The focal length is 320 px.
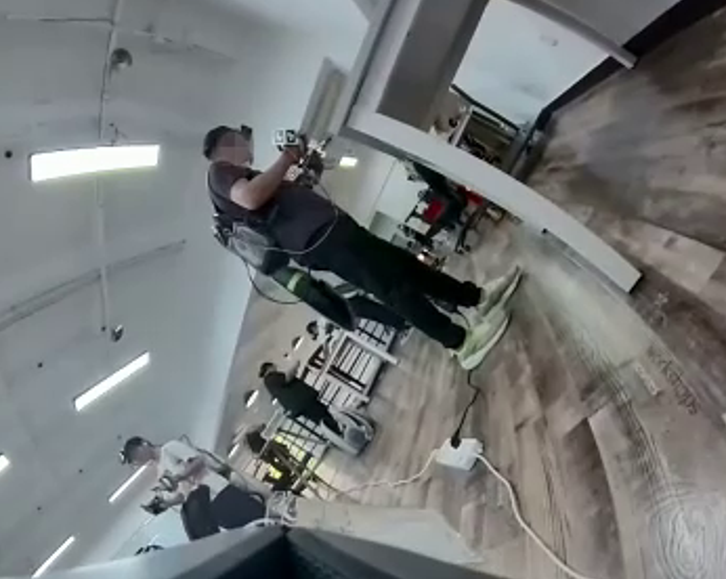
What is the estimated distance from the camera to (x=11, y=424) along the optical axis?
81.80 inches

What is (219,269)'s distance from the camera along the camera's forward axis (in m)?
4.125

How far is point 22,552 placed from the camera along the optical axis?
1942 millimetres

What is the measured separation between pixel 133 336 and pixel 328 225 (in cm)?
414.4

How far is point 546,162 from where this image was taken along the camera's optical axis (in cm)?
209.5

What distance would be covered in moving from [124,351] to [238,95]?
3760 millimetres

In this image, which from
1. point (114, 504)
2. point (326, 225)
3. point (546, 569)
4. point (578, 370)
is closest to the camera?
point (546, 569)

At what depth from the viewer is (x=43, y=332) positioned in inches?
93.29

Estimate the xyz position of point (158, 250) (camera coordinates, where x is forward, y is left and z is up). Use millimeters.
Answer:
(3723, 2639, 636)

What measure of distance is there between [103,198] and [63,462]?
4.235m

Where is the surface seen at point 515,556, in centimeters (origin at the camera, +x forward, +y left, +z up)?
(44.0, -30.8, -45.4)

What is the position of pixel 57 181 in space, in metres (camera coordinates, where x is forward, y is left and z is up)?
(2.003, 2.501, 1.125)

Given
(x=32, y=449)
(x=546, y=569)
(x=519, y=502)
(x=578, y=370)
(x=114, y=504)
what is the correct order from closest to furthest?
(x=546, y=569) < (x=519, y=502) < (x=578, y=370) < (x=32, y=449) < (x=114, y=504)

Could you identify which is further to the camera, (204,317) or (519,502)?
(204,317)

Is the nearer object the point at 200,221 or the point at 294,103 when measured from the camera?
the point at 294,103

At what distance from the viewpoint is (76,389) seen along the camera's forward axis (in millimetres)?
3080

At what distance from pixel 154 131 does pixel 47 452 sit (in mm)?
4558

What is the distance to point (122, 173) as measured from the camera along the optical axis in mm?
2662

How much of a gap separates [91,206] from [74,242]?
15.74 inches

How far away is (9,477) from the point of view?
2.040 m

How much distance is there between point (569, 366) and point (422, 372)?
1.548 m

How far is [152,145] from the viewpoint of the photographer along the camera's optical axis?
233.8cm

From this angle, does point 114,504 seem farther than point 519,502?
Yes
